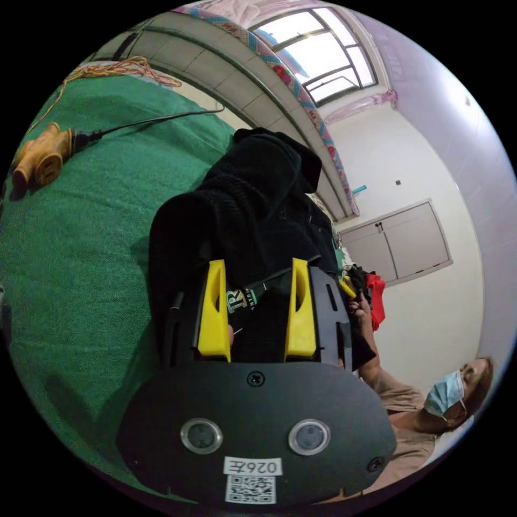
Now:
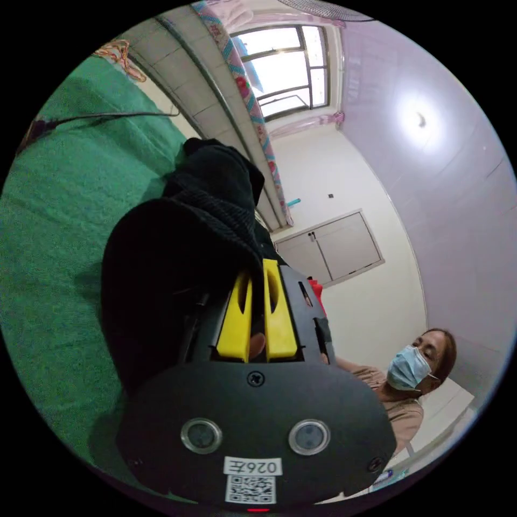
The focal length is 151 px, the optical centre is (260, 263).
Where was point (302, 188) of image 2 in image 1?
[368, 174]
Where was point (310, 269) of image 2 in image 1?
[375, 263]
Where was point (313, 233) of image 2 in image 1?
[380, 224]
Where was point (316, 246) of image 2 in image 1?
[383, 239]
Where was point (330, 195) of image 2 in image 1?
[398, 182]
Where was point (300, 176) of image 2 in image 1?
[363, 161]
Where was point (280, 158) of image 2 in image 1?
[340, 142]
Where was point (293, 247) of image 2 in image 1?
[359, 238]
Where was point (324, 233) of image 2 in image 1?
[392, 225]
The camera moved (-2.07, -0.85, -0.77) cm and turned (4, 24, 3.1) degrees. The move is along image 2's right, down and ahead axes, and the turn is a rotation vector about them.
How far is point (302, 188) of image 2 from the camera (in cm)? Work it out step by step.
In image 1: (368, 174)
Lens distortion: too large to triangulate
Estimated depth ~ 328.0 cm
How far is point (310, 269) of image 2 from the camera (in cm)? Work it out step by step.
In image 1: (375, 263)
Lens distortion: too large to triangulate
Estimated depth ~ 316.1 cm
